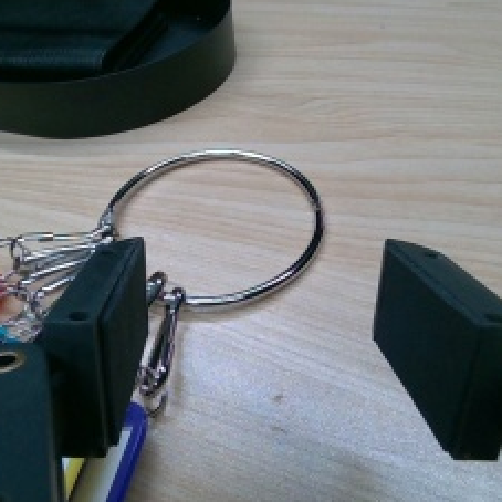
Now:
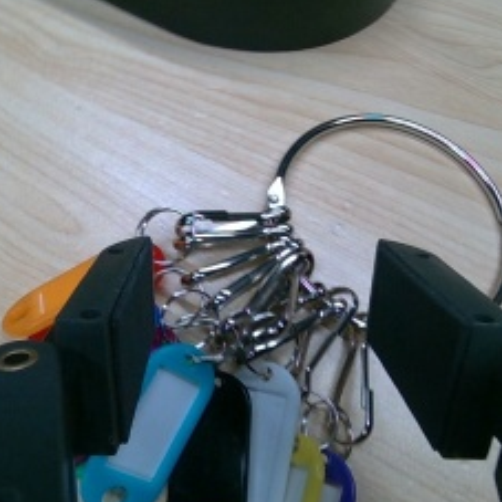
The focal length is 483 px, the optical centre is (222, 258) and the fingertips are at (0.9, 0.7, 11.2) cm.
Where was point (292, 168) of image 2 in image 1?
[129, 202]
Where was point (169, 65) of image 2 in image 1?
[38, 157]
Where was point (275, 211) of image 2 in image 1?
[102, 228]
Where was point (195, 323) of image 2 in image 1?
[19, 322]
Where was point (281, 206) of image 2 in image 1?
[108, 224]
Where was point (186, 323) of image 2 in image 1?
[11, 323]
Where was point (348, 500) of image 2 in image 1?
[134, 435]
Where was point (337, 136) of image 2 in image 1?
[171, 173]
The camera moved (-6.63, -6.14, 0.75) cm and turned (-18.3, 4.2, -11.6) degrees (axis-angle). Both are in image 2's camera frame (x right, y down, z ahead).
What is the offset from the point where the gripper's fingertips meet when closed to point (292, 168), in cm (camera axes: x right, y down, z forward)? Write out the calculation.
In image 1: (129, 202)
Lens distortion: small
With the camera's turn undone = (129, 202) rotated by (18.3, -4.2, 11.6) degrees = (112, 8)
Shift in x = 112 - 292 = -180 px
Pixels from centre = 112 - 222 = -110 px
Depth = (focal length * move right - pixels from centre * move ahead) / shift = (483 * (-6.63) - (-110) * 0.75) / (-180) = (-3202.29 - (-82.5)) / (-180) = -3119.79 / (-180) = 17.3 cm
Right of the camera = (x - centre x) * depth / focal length = (292 - 222) * 17.3 / 483 = 2.5 cm
Down from the camera = (y - centre y) * depth / focal length = (168 - 258) * 17.3 / 483 = -3.2 cm
From the fingertips = (right, down, depth) - fingertips = (2.5, -3.2, 17.3) - (0.9, 0.7, 11.2) = (1.6, -3.9, 6.1) cm
Would closing now pinch that exact spot? no
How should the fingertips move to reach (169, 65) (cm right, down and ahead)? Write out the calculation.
In image 1: (38, 157)
Lens distortion: small
With the camera's turn undone = (38, 157) rotated by (18.3, -4.2, 11.6) degrees = (11, -76)
Shift in x = 11 - 169 = -158 px
Pixels from centre = 11 - 222 = -211 px
Depth = (focal length * move right - pixels from centre * move ahead) / shift = (483 * (-6.63) - (-211) * 0.75) / (-158) = (-3202.29 - (-158.25)) / (-158) = -3044.04 / (-158) = 19.3 cm
Right of the camera = (x - centre x) * depth / focal length = (169 - 222) * 19.3 / 483 = -2.1 cm
Down from the camera = (y - centre y) * depth / focal length = (65 - 258) * 19.3 / 483 = -7.7 cm
From the fingertips = (right, down, depth) - fingertips = (-2.1, -7.7, 19.3) - (0.9, 0.7, 11.2) = (-3.0, -8.4, 8.1) cm
Would closing now pinch that exact spot? no
